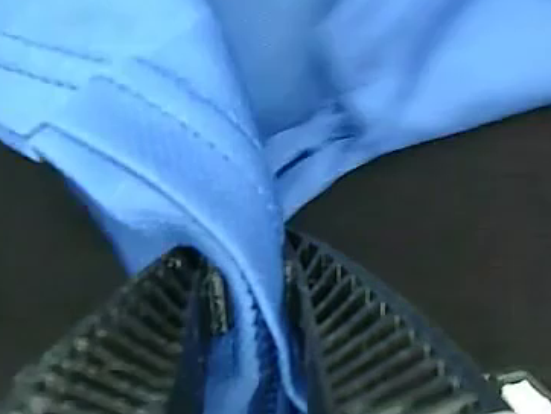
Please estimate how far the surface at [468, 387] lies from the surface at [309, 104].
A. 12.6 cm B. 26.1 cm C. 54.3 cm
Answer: A
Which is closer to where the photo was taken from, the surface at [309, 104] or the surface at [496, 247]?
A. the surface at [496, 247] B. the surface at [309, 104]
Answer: B
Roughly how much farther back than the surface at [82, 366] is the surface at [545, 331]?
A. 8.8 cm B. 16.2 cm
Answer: B
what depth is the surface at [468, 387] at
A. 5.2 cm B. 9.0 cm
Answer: B
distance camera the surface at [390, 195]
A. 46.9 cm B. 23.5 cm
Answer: B
